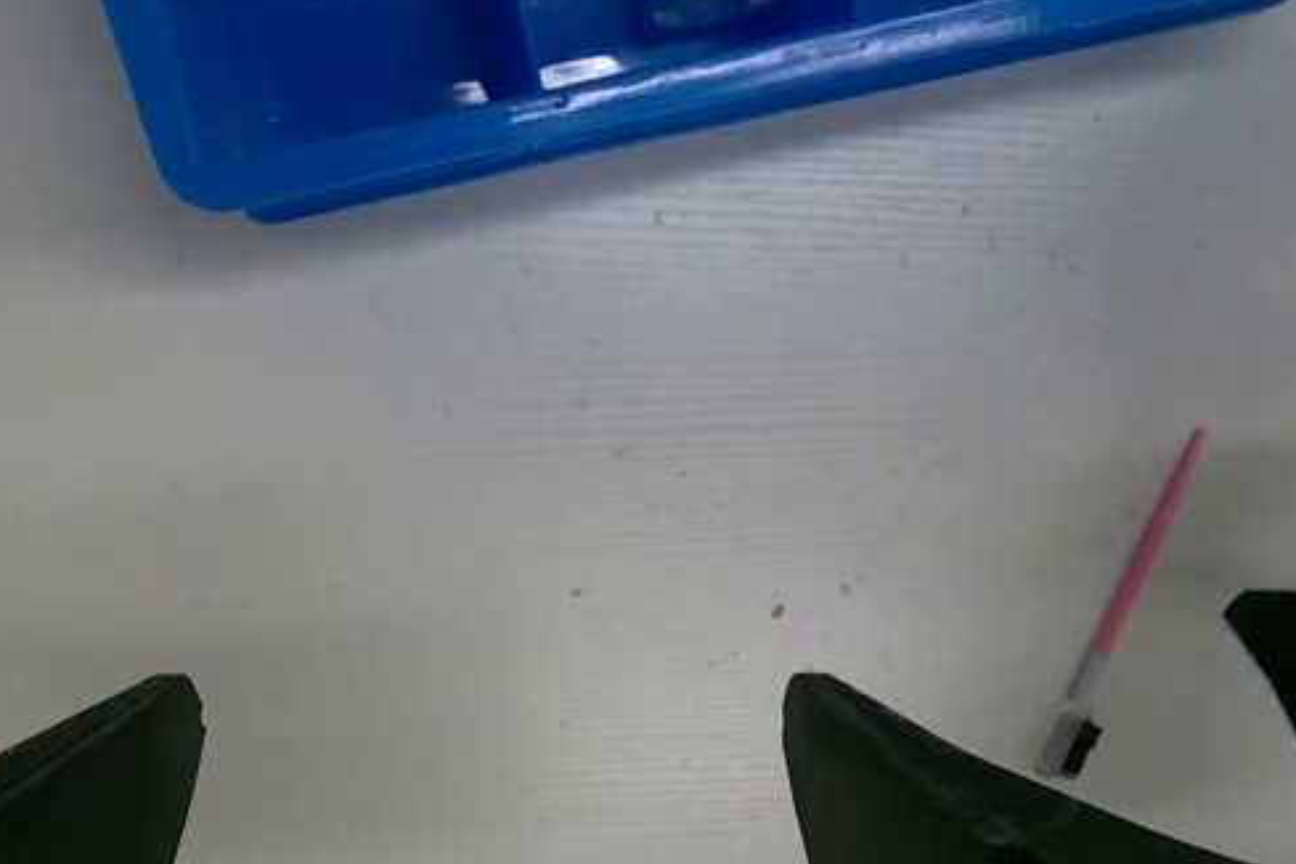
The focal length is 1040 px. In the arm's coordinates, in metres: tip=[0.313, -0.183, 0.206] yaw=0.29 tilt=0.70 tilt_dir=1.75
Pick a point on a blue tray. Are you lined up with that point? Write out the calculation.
Blue tray: at (730, 91)
Spot straight below the gripper: (450, 518)
Offset right in the image ≈ 0.064 m
Offset up in the image ≈ 0.111 m
Image right, in the arm's axes = (cos(yaw), sin(yaw)) = (cos(0.29), sin(0.29)) = (0.958, 0.286)
Image up, in the arm's axes = (-sin(yaw), cos(yaw)) = (-0.286, 0.958)
Move = offset right · image right + offset up · image up = 0.064 · (0.958, 0.286) + 0.111 · (-0.286, 0.958) = (0.030, 0.125) m
Goal = tip + move = (0.313, -0.183) + (0.030, 0.125) = (0.343, -0.058) m
Distance to move = √(0.030² + 0.125²) = 0.129 m
Lined up (within 0.02 m)? 0.129 ≥ 0.02, so no
